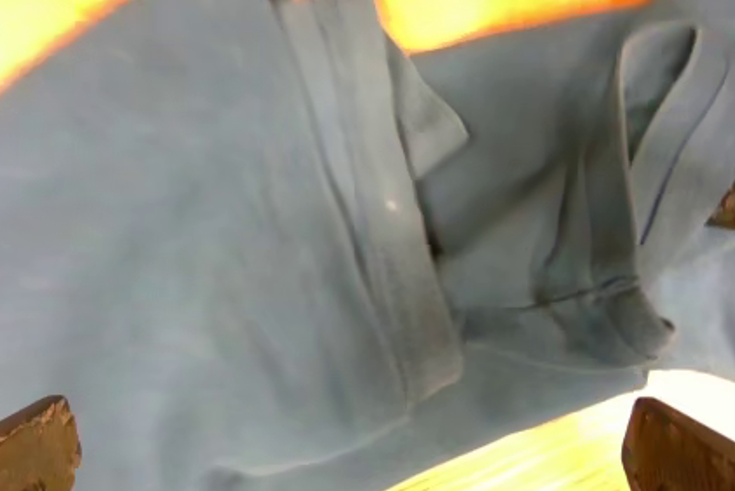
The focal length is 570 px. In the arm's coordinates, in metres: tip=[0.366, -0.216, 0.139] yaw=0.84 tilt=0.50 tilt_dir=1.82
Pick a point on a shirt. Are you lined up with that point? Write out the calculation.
Shirt: pixel (234, 278)
Where the gripper would land: (248, 290)
Error right in the picture ≈ -0.005 m
Error up in the picture ≈ 0.005 m
Picture right, in the arm's axes = (cos(yaw), sin(yaw)) = (cos(0.84), sin(0.84)) = (0.667, 0.745)
Picture up, in the arm's axes = (-sin(yaw), cos(yaw)) = (-0.745, 0.667)
Move = error right × picture right + error up × picture up = -0.005 × (0.667, 0.745) + 0.005 × (-0.745, 0.667) = (-0.007, 0.000) m
Goal = tip + move = (0.366, -0.216) + (-0.007, 0.000) = (0.359, -0.216) m
Distance to move = √((-0.007)² + 0.000²) = 0.007 m
Lined up (within 0.02 m)? 0.007 < 0.02, so yes
